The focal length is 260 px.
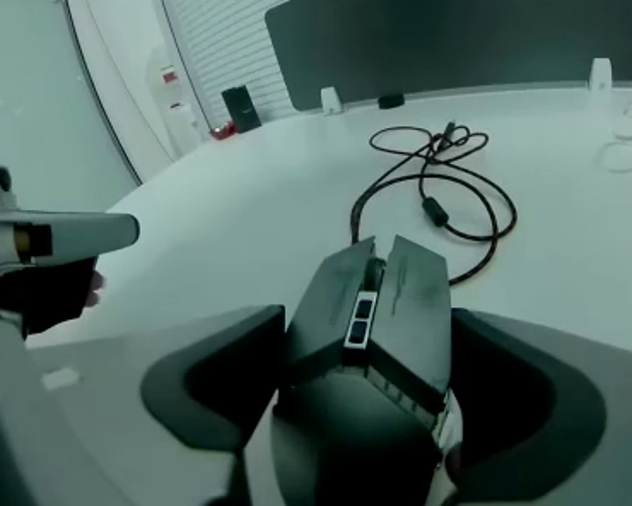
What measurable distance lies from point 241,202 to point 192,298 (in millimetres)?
138

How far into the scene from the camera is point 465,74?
0.323 meters

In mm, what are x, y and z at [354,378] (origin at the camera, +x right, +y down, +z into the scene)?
(12, 44, 89)

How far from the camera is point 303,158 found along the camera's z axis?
354 millimetres

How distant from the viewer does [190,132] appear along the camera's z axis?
65.34 inches

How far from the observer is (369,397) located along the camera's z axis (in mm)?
84

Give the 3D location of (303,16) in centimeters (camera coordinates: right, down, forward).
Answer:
(-4.7, -44.6, 37.0)

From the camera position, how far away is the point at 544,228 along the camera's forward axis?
0.131m

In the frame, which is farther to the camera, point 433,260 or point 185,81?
point 185,81

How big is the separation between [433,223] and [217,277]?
0.180 metres

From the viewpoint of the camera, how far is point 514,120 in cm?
23.6

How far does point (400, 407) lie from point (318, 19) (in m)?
0.562

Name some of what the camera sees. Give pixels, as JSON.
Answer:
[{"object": "computer mouse", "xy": [345, 491]}]

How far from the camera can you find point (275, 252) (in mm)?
221

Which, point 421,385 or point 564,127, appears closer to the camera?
point 421,385

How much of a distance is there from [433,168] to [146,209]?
459 mm

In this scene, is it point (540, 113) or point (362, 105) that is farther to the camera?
point (362, 105)

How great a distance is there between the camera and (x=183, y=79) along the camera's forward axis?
0.655m
